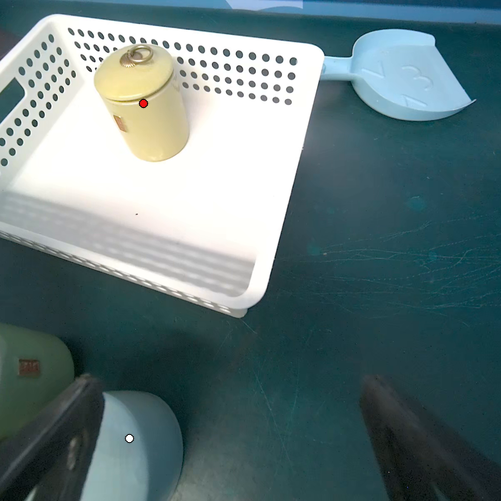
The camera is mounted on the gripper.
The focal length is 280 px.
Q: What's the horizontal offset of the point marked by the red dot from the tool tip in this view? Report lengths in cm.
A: I'd say 8.2 centimetres left.
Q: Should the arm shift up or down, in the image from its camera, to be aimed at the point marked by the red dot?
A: It has to go up to point at the point marked by the red dot.
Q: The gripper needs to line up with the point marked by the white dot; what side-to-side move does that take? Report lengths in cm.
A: For the point marked by the white dot: 5.2 centimetres left.
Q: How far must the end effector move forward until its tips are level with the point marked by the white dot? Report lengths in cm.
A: Estimated 2.7 centimetres.
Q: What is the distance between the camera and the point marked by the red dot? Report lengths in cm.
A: About 27.1 centimetres.
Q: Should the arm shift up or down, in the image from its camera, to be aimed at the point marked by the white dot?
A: Down, toward the point marked by the white dot.
